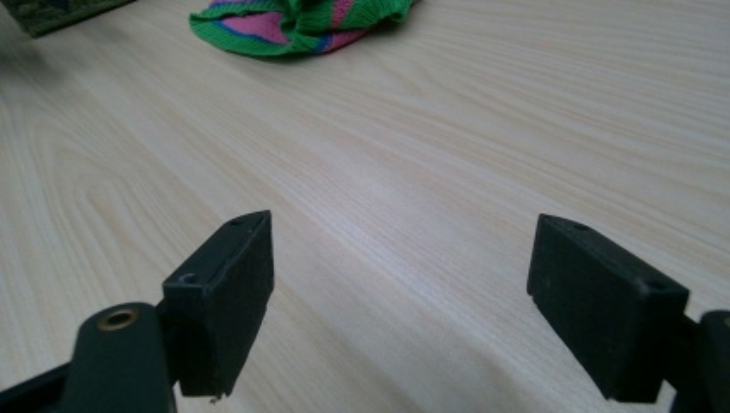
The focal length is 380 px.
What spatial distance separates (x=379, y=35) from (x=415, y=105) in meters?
0.093

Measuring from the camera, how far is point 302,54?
0.882ft

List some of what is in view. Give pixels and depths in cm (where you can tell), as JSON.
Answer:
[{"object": "basket", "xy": [54, 12]}, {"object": "cloth", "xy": [295, 23], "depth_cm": 27.9}]

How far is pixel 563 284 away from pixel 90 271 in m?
0.184

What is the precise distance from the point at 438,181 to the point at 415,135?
0.117 ft

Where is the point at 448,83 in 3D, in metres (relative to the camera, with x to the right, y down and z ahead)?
(0.050, -0.074, 0.224)

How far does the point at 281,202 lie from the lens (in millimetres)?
177

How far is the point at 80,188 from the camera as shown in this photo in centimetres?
20.1

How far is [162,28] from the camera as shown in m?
0.329

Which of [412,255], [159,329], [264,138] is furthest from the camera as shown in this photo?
[264,138]

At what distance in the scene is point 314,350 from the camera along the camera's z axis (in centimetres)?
13.0

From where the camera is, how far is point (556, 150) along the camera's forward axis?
17.8 cm

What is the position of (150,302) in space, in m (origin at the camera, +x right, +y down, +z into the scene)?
(-0.085, 0.038, 0.149)

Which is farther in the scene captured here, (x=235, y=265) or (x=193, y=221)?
(x=193, y=221)

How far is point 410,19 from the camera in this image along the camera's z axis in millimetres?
286

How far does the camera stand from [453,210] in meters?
0.162

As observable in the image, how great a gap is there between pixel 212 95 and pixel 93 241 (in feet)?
0.387

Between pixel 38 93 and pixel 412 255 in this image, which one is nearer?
pixel 412 255
